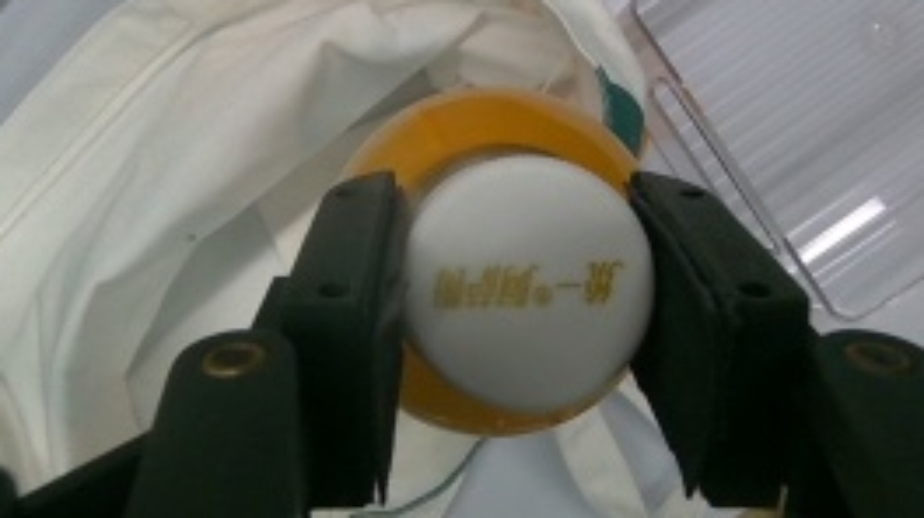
**What's the actual width across the white cap at (530, 257)?**
1.2 inches, roughly.

